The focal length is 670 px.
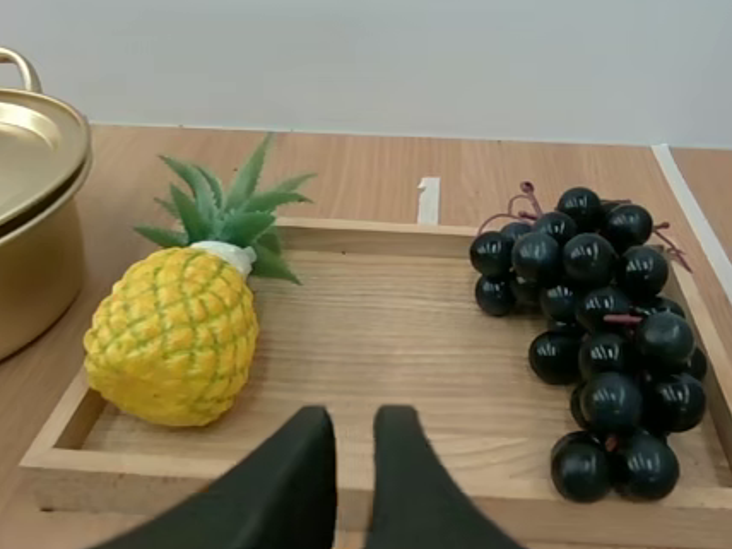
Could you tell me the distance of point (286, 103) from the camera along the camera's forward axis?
477 mm

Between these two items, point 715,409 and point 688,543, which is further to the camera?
point 715,409

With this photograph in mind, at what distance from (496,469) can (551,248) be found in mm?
89

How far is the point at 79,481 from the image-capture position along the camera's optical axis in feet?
0.792

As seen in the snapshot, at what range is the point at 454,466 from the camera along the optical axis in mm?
247

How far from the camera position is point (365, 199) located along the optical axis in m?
0.415

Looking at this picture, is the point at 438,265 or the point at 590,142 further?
the point at 590,142

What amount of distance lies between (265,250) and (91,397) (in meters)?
0.090

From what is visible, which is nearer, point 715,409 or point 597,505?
point 597,505

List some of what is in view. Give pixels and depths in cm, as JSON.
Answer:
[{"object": "grapes", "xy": [599, 351], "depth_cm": 23.5}, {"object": "pineapple", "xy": [175, 336], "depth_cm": 23.4}, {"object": "wooden tray", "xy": [378, 332], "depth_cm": 30.6}]

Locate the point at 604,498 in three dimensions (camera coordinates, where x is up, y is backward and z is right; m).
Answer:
(-0.074, -0.213, 0.078)

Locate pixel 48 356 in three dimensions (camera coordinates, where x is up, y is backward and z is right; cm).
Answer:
(-3.7, -31.6, -14.3)

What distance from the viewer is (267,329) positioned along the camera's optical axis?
12.21 inches

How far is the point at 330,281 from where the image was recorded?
0.335 m

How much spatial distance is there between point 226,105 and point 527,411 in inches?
12.87

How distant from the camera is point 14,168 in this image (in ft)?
1.006

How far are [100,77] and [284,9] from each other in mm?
147

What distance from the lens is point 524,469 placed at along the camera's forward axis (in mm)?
243
